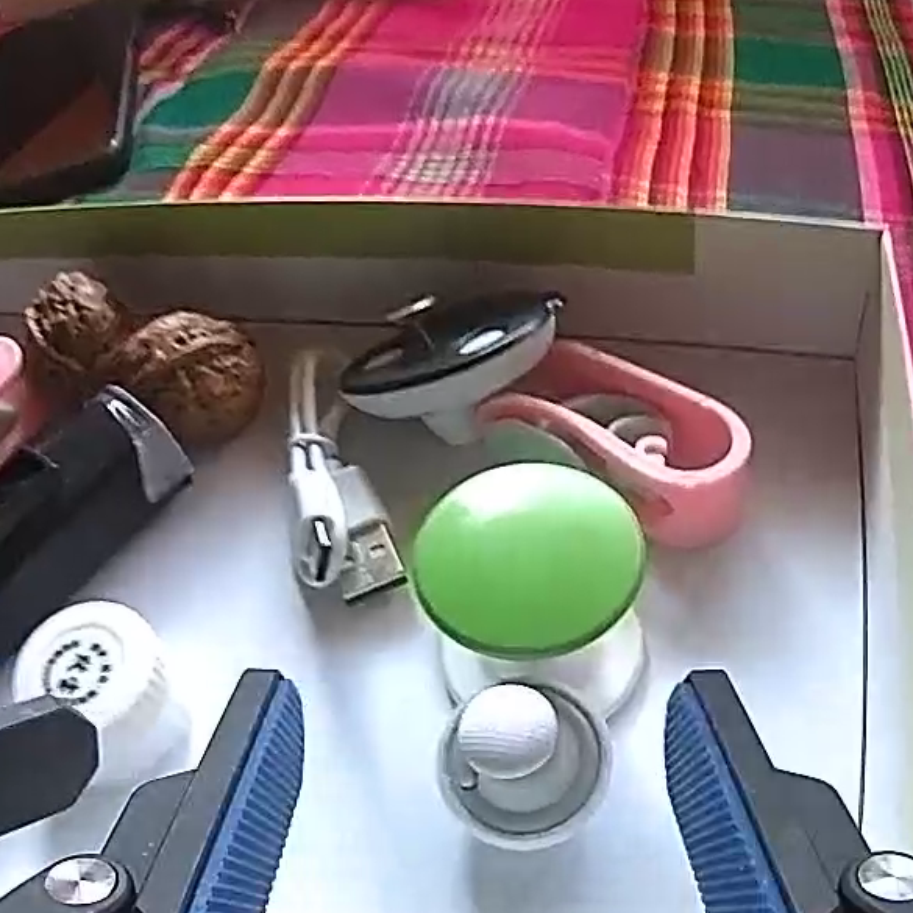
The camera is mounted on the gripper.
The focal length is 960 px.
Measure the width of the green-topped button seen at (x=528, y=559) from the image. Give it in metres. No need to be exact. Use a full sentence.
The width of the green-topped button seen at (x=528, y=559) is 0.03 m.

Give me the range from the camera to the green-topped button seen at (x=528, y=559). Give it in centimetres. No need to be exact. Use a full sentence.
Along the camera's viewing axis, the green-topped button seen at (x=528, y=559) is 13 cm out.

